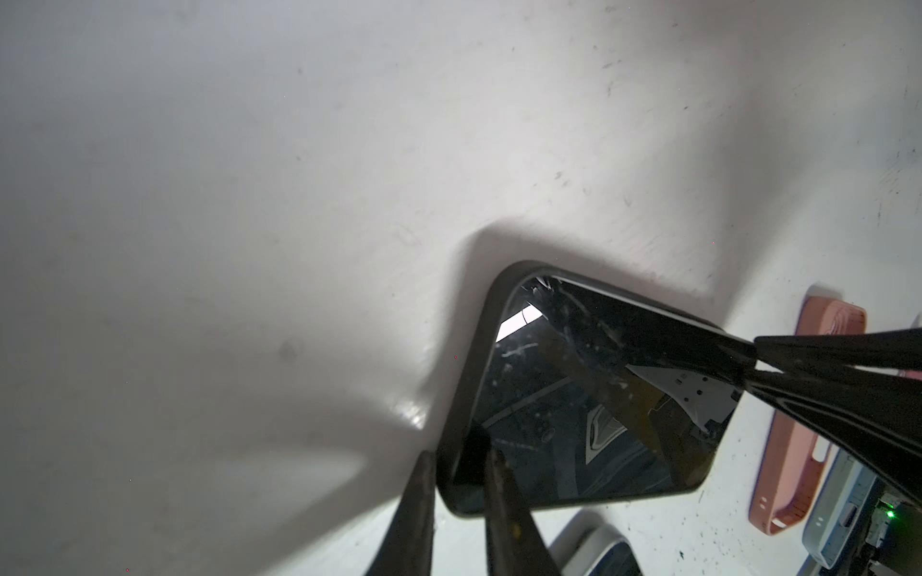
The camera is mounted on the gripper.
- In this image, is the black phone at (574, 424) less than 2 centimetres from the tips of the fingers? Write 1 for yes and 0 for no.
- 0
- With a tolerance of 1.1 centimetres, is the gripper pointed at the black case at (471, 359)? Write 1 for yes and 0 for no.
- 0
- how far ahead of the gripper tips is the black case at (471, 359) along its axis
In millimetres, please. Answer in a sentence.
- Depth-wise, along the approach, the black case at (471, 359) lies in front of the fingers by 12 millimetres.
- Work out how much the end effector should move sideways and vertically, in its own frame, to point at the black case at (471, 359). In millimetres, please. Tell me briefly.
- You'd move 4 millimetres right and 27 millimetres up.
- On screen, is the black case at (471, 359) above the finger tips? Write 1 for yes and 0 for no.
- 1.
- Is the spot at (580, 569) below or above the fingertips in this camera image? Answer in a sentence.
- The spot at (580, 569) appears below the fingertips in the camera image.
